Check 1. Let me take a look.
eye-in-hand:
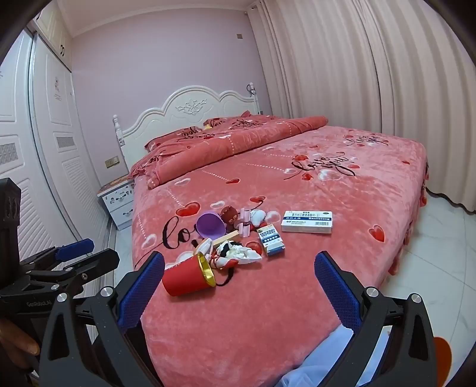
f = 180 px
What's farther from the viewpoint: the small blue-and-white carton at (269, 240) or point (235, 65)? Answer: point (235, 65)
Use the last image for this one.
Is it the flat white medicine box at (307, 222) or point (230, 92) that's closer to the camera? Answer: flat white medicine box at (307, 222)
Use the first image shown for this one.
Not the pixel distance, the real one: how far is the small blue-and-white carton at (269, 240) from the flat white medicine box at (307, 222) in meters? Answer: 0.10
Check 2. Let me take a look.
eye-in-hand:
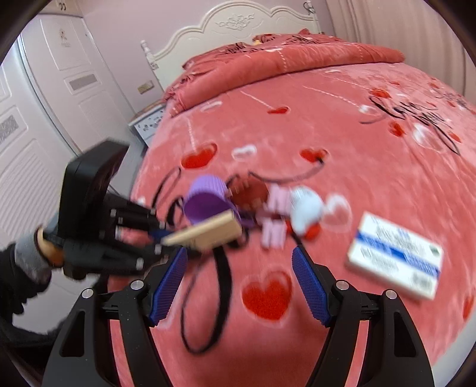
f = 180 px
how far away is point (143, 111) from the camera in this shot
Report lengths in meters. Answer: 1.44
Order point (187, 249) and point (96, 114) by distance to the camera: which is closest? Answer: point (187, 249)
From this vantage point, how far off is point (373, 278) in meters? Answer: 0.13
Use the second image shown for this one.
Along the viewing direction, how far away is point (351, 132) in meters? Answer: 0.28
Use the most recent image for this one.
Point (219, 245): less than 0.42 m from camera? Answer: Yes.
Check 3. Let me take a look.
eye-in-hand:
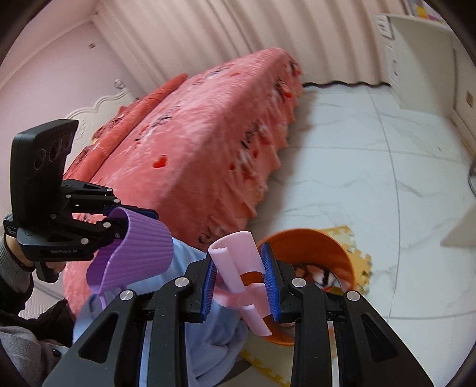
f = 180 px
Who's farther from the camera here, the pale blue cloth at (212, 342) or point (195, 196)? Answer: point (195, 196)
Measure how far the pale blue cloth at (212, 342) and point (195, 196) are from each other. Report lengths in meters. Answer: 0.35
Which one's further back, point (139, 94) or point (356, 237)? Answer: point (139, 94)
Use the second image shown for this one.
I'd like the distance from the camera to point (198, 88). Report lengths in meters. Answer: 0.63
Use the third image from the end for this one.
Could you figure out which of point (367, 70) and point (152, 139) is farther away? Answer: point (152, 139)
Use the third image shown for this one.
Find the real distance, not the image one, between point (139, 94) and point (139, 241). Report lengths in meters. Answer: 2.87
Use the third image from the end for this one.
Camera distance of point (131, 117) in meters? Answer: 1.64
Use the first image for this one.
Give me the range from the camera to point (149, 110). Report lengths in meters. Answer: 1.71
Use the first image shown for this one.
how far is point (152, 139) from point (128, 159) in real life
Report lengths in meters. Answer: 0.35
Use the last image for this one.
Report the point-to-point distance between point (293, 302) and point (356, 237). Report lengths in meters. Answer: 0.67
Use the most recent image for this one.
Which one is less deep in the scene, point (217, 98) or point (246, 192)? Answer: point (217, 98)
